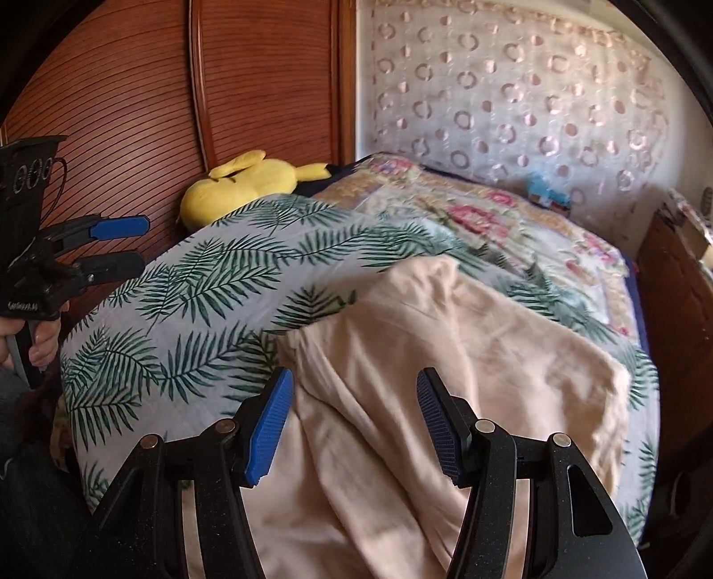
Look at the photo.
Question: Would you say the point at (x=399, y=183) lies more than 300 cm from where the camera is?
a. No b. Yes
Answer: a.

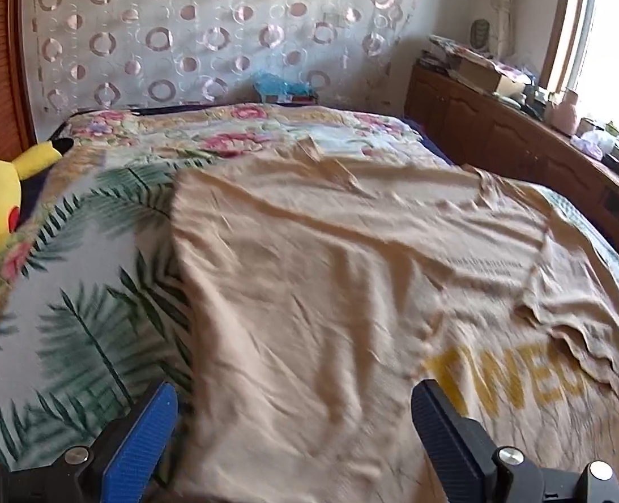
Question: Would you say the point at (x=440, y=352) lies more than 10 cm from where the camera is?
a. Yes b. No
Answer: a.

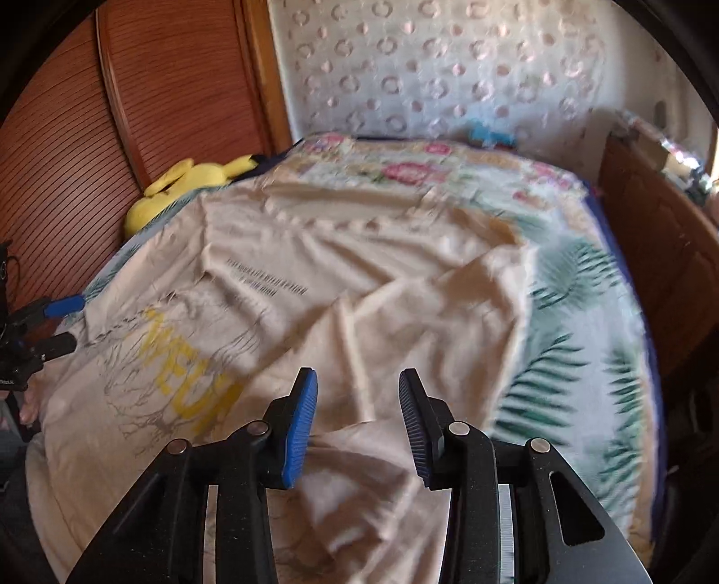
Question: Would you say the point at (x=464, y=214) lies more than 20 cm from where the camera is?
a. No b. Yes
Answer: b.

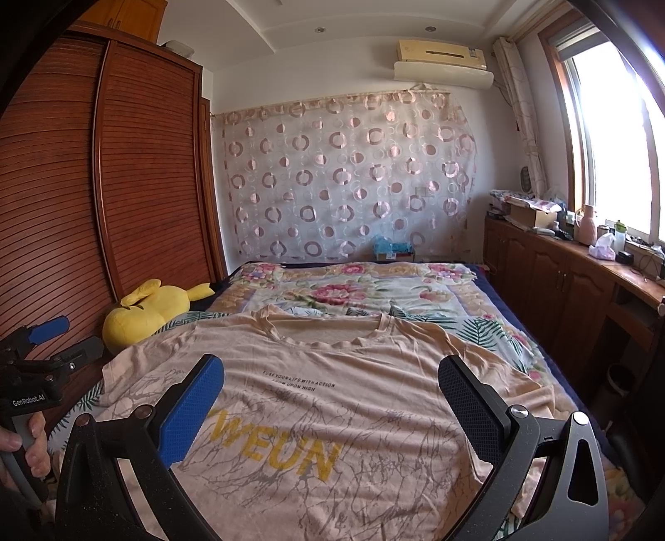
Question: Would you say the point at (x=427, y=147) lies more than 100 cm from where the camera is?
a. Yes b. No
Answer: a.

